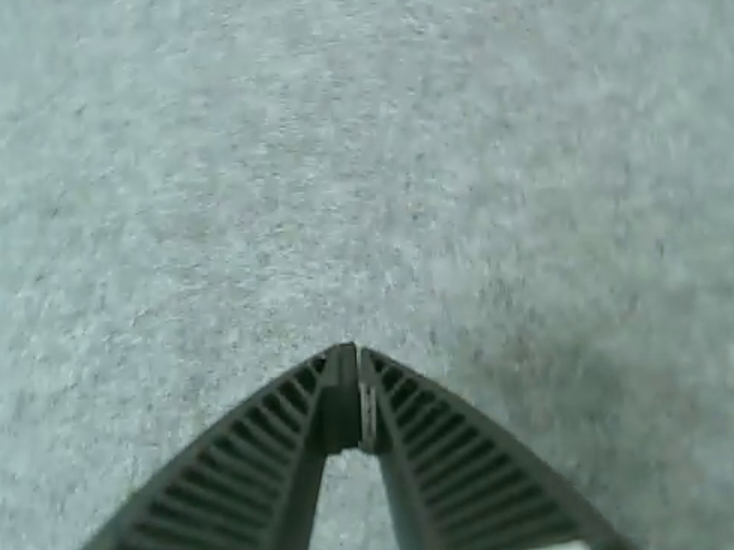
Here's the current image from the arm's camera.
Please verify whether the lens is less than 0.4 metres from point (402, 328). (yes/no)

Yes.

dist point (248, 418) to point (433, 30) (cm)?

It comes to 30.9 centimetres.

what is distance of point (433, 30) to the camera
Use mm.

Close to 370 millimetres.

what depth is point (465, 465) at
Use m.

Depth: 0.098 metres.

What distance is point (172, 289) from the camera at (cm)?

Close to 30.4 centimetres.

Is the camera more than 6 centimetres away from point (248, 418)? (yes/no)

Yes.

